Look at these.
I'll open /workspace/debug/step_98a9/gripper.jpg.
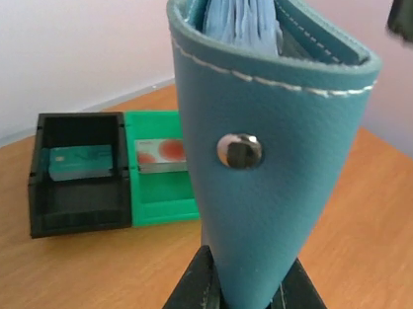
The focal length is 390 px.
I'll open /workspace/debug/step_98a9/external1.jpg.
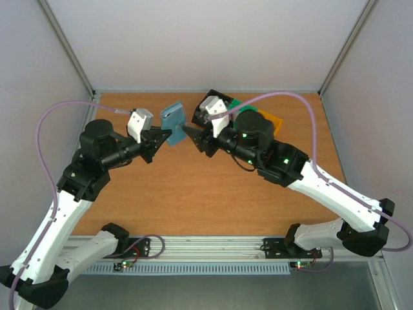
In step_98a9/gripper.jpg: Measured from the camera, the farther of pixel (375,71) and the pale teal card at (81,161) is the pale teal card at (81,161).
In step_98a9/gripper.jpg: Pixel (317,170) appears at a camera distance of 5.4 centimetres.
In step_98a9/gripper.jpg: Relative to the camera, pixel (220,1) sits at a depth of 7.4 centimetres.
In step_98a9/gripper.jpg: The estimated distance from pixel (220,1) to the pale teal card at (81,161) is 57.1 centimetres.
